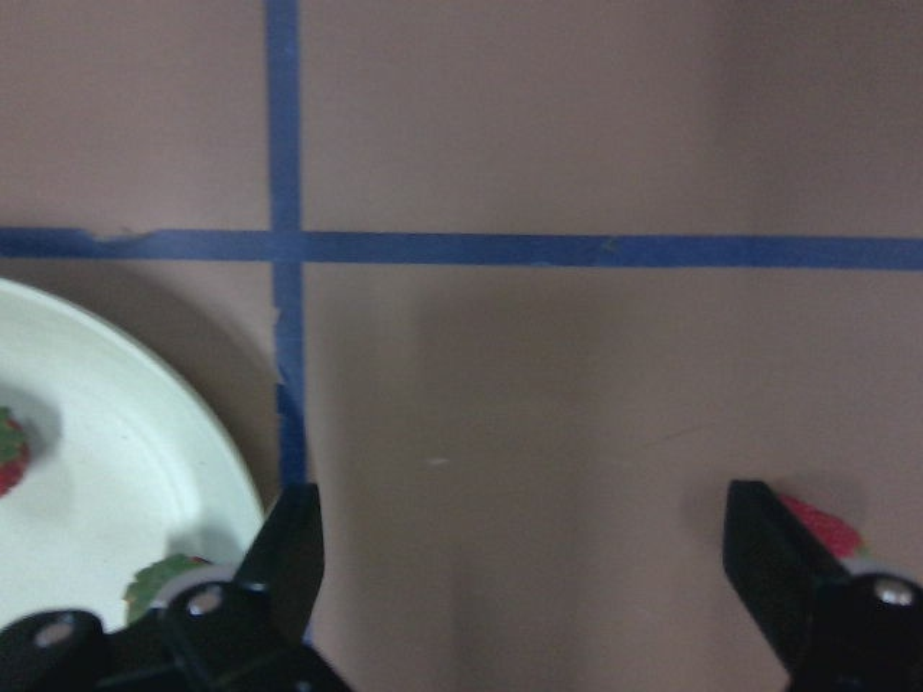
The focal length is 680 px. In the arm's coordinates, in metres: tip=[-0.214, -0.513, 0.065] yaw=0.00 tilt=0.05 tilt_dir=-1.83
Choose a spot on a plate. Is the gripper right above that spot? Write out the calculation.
Plate: at (117, 418)
Where the gripper would land: (514, 409)
Gap right in the picture ≈ -0.130 m
Gap up in the picture ≈ 0.000 m
Picture right, in the arm's axes = (cos(yaw), sin(yaw)) = (cos(0.00), sin(0.00)) = (1.000, 0.000)
Picture up, in the arm's axes = (-sin(yaw), cos(yaw)) = (0.000, 1.000)
Move = gap right × picture right + gap up × picture up = -0.130 × (1.000, 0.000) + 0.000 × (0.000, 1.000) = (-0.130, 0.000) m
Goal = tip + move = (-0.214, -0.513) + (-0.130, 0.000) = (-0.344, -0.513) m
Distance to move = √((-0.130)² + 0.000²) = 0.130 m
Lined up (within 0.02 m)? 0.130 ≥ 0.02, so no
